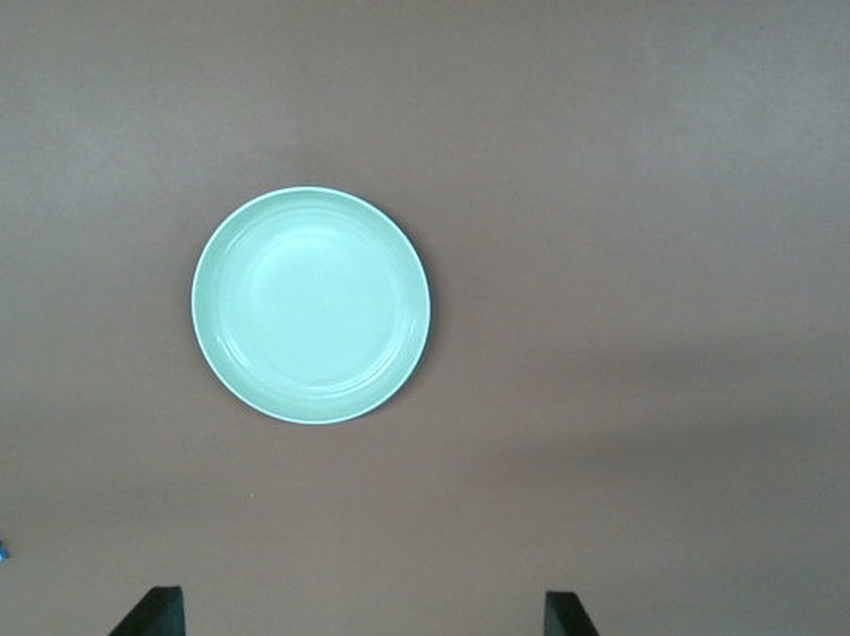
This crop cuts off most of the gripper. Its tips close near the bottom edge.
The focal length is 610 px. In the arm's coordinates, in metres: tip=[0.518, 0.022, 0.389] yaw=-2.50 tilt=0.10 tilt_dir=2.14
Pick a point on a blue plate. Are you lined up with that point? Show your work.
Blue plate: pixel (309, 285)
Going straight down, the gripper lands at: (397, 356)
Offset right in the image ≈ -0.075 m
Offset up in the image ≈ 0.062 m
Image right, in the arm's axes = (cos(yaw), sin(yaw)) = (cos(-2.50), sin(-2.50)) = (-0.801, -0.598)
Image up, in the arm's axes = (-sin(yaw), cos(yaw)) = (0.598, -0.801)
Move = offset right × image right + offset up × image up = -0.075 × (-0.801, -0.598) + 0.062 × (0.598, -0.801) = (0.097, -0.005) m
New position = tip + move = (0.518, 0.022) + (0.097, -0.005) = (0.615, 0.017) m
Distance to move = √(0.097² + (-0.005)²) = 0.097 m
Lined up (within 0.02 m)? 0.097 ≥ 0.02, so no
